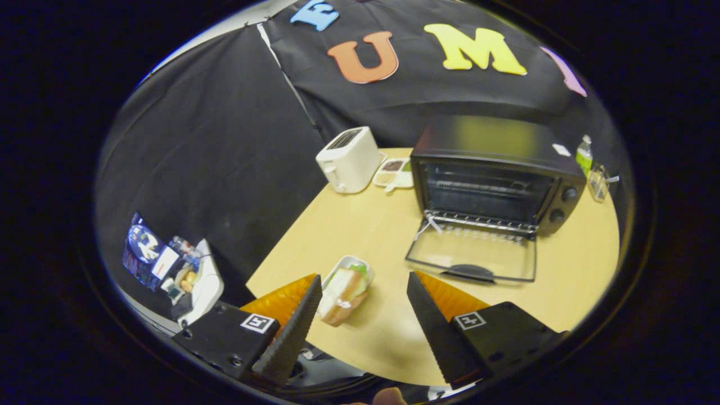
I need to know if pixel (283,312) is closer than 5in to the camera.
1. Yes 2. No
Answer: 1
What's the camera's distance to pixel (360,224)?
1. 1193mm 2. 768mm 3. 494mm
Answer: 3
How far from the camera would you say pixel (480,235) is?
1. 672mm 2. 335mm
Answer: 2
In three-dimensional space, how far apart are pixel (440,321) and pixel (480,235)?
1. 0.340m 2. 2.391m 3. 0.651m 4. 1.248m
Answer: 1
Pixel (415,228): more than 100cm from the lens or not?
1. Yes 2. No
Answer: 2
